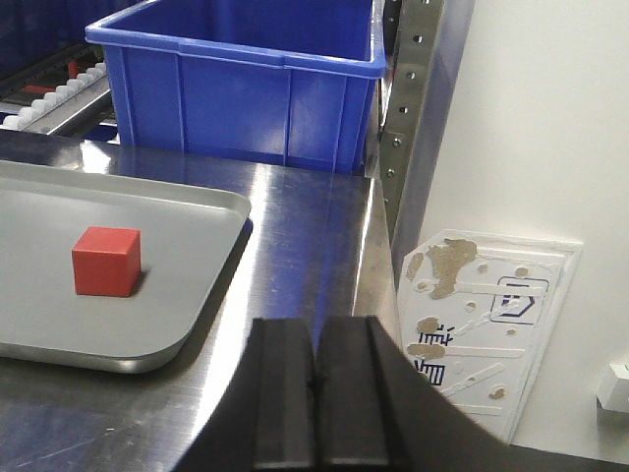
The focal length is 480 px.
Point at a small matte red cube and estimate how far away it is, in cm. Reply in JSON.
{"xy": [105, 255], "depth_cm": 34.5}
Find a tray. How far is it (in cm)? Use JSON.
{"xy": [191, 225], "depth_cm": 46.7}
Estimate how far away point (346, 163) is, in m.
0.66
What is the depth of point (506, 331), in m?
0.93
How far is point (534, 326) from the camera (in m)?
0.93
